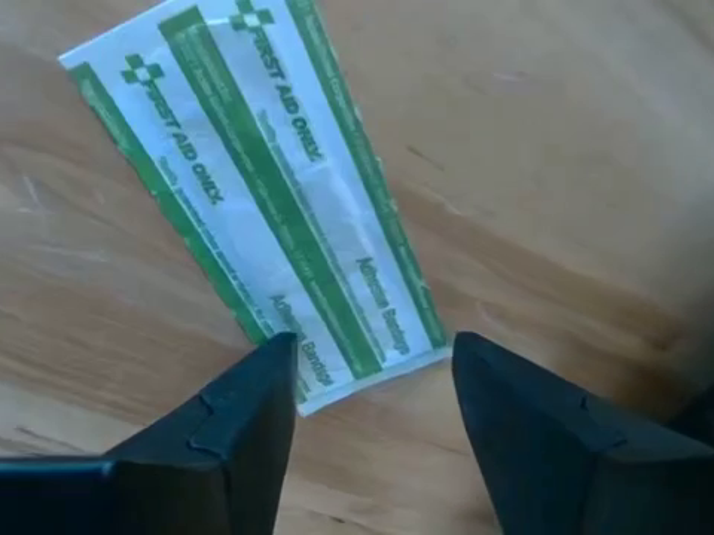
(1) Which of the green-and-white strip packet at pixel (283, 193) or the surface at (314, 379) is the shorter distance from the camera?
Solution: the green-and-white strip packet at pixel (283, 193)
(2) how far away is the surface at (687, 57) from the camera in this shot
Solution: 9.3 centimetres
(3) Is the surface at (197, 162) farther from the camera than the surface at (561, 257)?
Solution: no
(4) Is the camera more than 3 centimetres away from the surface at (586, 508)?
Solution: yes
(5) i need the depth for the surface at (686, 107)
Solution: 9.8 centimetres
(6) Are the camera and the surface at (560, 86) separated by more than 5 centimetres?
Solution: yes
